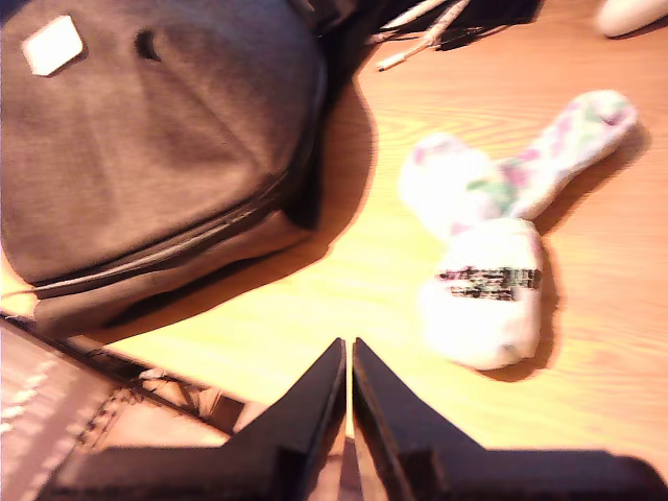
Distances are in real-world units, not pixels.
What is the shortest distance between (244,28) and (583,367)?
13.59 inches

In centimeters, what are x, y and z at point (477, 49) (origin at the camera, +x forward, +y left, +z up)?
(50.0, -14.4, 21.5)

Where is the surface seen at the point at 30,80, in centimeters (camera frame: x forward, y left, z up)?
(36.9, 24.2, 13.4)

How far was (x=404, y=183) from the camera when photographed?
38.3 centimetres

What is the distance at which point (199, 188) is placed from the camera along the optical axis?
34.6 cm

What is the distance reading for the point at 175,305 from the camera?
43.3 cm

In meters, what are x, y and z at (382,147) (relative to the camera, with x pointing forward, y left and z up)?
(0.460, -0.040, 0.103)

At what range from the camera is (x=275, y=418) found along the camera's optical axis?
0.087 m

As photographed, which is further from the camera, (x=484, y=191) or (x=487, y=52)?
(x=487, y=52)

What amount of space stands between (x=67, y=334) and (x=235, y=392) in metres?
0.170

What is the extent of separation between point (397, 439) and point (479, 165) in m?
0.292

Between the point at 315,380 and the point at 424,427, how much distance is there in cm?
2.7

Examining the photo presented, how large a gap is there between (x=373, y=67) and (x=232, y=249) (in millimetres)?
302

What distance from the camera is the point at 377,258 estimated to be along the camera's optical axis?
0.381 meters

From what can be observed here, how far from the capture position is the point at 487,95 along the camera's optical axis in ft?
1.479

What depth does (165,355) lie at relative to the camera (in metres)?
0.401

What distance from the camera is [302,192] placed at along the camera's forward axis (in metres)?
0.394

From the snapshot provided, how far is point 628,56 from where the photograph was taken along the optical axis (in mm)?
415

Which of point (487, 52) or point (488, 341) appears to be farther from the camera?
point (487, 52)

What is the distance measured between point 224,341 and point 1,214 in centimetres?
20.3

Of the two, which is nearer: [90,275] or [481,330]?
[481,330]
